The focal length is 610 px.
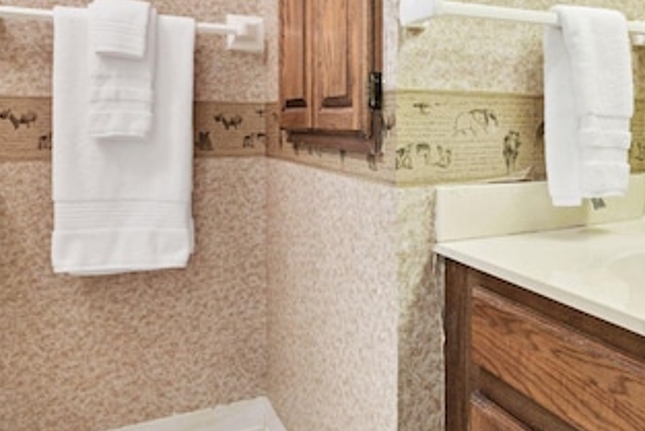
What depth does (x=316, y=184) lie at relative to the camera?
1607 millimetres

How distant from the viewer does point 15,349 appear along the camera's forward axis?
2049 millimetres

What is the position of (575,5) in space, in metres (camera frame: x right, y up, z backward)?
(0.53, 0.44, -1.16)

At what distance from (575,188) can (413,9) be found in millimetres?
444

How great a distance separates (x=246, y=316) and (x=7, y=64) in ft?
3.43

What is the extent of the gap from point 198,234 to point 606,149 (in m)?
1.43

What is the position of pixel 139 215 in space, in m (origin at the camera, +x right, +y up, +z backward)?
(-0.51, 0.01, -1.93)

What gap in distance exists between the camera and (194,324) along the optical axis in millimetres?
2188

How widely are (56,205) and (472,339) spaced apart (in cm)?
130

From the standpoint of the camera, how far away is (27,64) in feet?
6.31

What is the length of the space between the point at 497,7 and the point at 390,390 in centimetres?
75

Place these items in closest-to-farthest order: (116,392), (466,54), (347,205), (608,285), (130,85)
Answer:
(608,285), (466,54), (347,205), (130,85), (116,392)

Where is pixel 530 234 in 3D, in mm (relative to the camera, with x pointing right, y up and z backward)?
(416, -39, -1181)

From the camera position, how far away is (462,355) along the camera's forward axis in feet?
3.57

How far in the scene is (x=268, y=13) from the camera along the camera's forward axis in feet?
6.68

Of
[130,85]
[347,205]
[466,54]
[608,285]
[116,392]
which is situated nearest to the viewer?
[608,285]

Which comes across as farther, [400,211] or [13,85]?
[13,85]

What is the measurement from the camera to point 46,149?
1.98 meters

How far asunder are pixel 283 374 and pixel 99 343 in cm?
56

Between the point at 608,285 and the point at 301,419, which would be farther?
the point at 301,419

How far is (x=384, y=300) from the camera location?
1.20m

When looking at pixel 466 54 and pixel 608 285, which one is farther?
pixel 466 54

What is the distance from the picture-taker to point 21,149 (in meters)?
1.96
